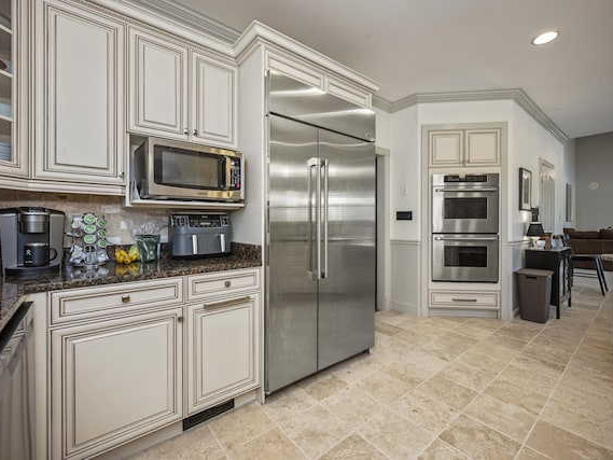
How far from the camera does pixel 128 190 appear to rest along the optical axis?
183 centimetres

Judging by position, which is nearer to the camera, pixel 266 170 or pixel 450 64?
pixel 266 170

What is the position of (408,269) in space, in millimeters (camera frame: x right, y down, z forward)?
(1301, 504, 3772)

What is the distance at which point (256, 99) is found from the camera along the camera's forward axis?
198 centimetres

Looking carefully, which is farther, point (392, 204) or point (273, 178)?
point (392, 204)

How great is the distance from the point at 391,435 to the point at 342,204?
150cm

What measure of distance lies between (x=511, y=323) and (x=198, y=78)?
13.0 feet

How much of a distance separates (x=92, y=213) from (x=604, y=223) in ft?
37.3

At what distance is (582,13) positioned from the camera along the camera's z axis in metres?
2.24

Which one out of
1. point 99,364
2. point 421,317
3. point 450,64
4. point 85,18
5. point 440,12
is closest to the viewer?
point 99,364

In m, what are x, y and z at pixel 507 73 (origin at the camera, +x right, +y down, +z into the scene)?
(2.14, -1.65, 3.13)

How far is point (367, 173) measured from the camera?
2.48 metres

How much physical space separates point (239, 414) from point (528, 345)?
2671mm

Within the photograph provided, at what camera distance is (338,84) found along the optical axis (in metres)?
2.37

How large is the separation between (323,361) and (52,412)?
1.55m

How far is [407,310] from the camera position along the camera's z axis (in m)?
3.79

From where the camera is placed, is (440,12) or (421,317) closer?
(440,12)

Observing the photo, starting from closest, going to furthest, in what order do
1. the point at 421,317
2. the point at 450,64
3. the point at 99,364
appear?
the point at 99,364 → the point at 450,64 → the point at 421,317

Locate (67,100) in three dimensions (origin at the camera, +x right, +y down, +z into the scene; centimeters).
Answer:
(-128, -69, 164)

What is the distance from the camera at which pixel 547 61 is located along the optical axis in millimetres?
2919

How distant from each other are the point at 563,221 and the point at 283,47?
7.72m

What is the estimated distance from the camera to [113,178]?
1.79m

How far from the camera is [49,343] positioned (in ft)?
4.26
